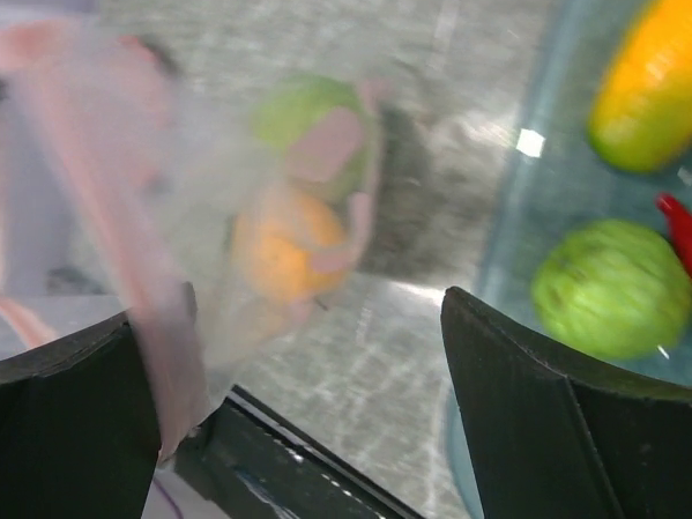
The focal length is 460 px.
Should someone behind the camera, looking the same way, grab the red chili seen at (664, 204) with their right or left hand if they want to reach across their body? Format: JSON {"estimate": "left"}
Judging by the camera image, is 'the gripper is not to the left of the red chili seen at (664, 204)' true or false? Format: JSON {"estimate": "false"}
